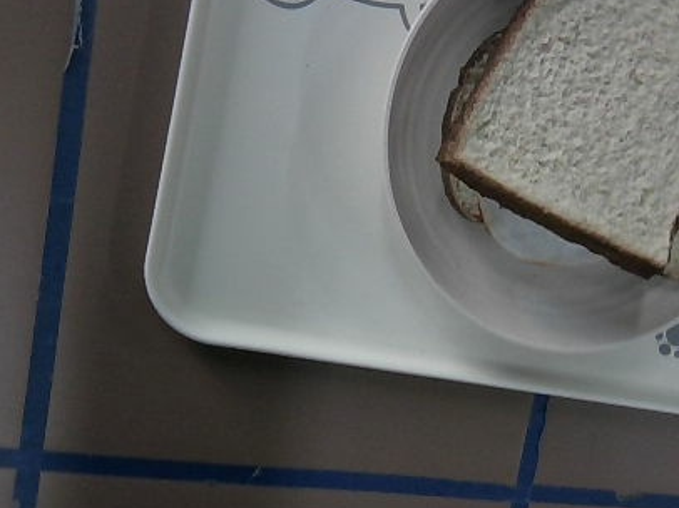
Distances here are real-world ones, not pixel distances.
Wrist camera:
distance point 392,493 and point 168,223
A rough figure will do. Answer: roughly 18 cm
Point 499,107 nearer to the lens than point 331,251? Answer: yes
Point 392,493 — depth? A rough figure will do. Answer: roughly 40 cm
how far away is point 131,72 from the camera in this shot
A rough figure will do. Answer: roughly 36 cm
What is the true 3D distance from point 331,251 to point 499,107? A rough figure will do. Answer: roughly 11 cm
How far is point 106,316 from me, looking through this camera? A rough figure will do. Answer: roughly 37 cm
